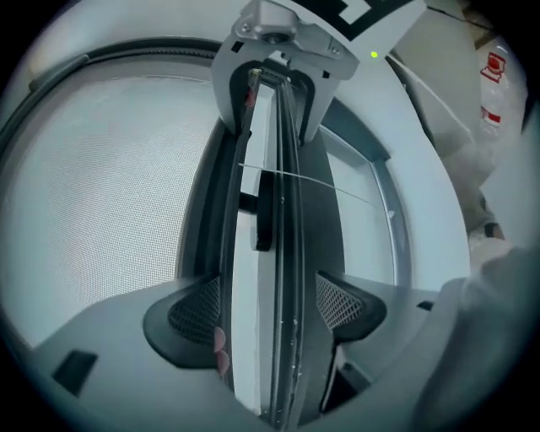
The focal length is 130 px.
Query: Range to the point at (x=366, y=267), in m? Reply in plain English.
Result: 0.374 m from the camera.
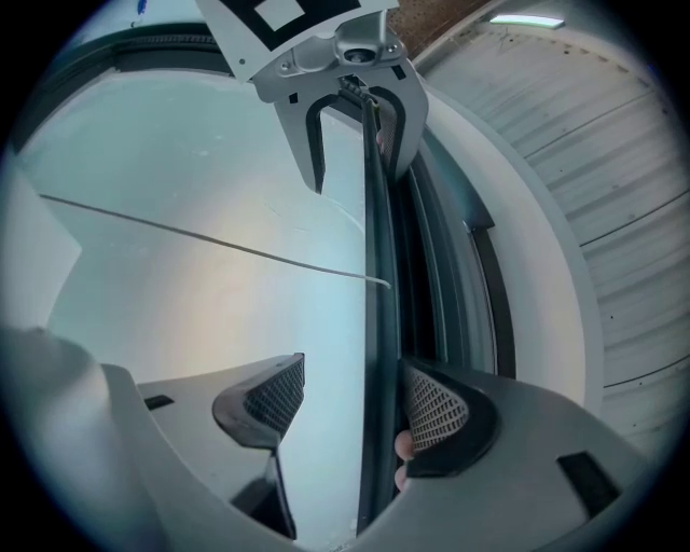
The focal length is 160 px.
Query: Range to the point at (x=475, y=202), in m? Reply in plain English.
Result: 0.520 m from the camera.
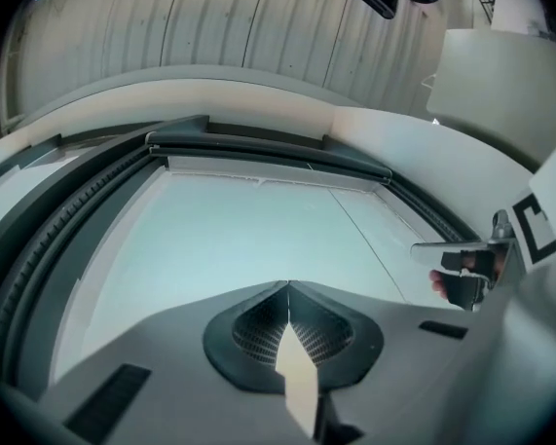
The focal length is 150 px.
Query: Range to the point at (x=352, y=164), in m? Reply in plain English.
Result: 0.427 m from the camera.
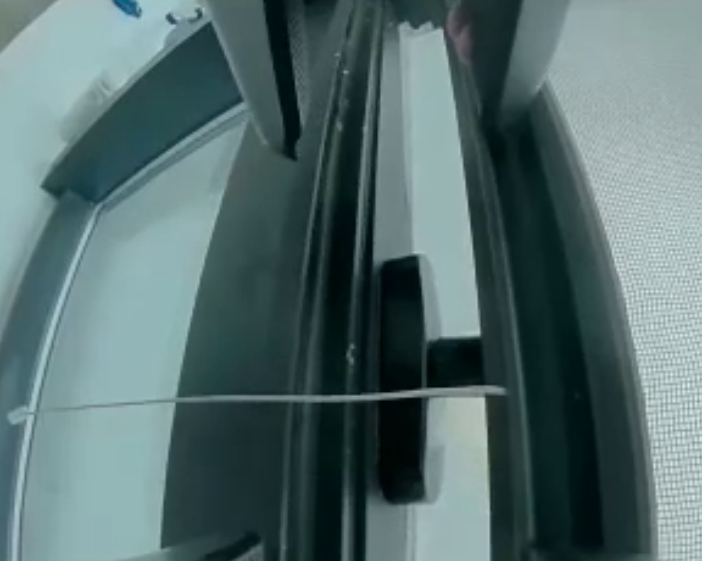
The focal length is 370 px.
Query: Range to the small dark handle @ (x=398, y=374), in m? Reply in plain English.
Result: 0.152 m from the camera.
